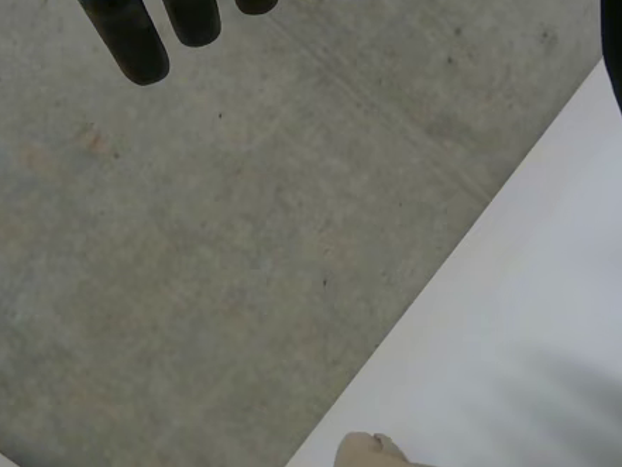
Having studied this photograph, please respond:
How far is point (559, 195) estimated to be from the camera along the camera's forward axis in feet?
1.654

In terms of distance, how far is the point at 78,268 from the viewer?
0.637 metres

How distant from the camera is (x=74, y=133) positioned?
0.630m

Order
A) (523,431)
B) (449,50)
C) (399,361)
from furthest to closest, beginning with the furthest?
(449,50) → (399,361) → (523,431)

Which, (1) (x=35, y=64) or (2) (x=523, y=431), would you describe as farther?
(1) (x=35, y=64)

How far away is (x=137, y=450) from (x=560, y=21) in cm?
73.1

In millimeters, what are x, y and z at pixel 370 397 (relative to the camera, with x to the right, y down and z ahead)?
(62, 169, 579)

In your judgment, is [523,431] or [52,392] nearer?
[523,431]

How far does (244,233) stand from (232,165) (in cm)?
8.0

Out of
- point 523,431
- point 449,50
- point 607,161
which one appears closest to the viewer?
point 523,431

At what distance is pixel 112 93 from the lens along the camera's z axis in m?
0.632

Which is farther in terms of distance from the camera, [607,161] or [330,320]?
[330,320]

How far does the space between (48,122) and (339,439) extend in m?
0.463

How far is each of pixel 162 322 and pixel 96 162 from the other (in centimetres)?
19.3

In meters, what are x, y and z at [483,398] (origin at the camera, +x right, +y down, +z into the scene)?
(0.122, 0.117, 0.390)

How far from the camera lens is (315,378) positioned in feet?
2.187

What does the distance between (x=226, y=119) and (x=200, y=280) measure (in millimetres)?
187

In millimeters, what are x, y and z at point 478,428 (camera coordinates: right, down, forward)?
(113, 131, 370)

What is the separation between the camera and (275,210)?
2.145 feet

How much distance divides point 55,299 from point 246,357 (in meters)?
0.219

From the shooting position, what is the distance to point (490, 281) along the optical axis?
0.512 metres

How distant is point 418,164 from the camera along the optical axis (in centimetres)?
66.7

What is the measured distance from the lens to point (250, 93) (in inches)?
25.41
